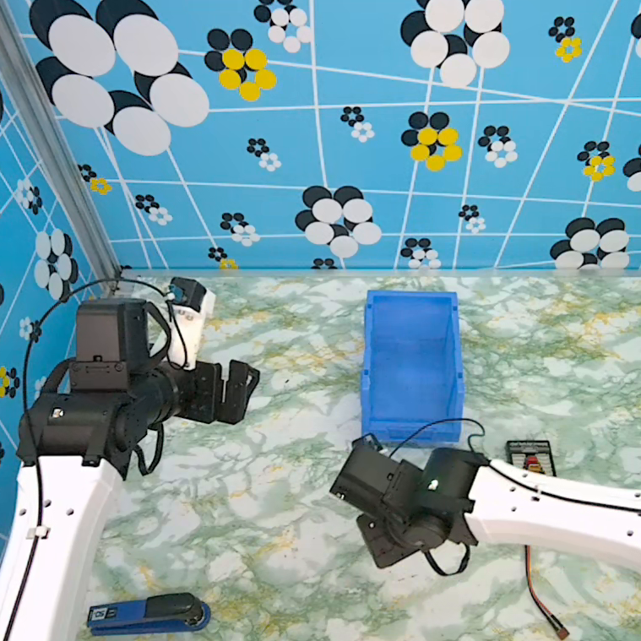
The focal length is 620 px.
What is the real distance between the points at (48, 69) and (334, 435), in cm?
70.3
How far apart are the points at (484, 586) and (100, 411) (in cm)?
59.2
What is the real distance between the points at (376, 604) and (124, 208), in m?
0.814
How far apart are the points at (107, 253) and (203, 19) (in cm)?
51.4
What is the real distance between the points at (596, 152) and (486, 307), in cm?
32.9
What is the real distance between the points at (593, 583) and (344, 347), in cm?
53.7
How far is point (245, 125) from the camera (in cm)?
102.4
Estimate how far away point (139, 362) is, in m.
0.569
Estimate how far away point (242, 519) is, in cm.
91.5
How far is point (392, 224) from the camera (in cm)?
119.4
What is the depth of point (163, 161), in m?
1.075
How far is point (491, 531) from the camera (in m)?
0.548
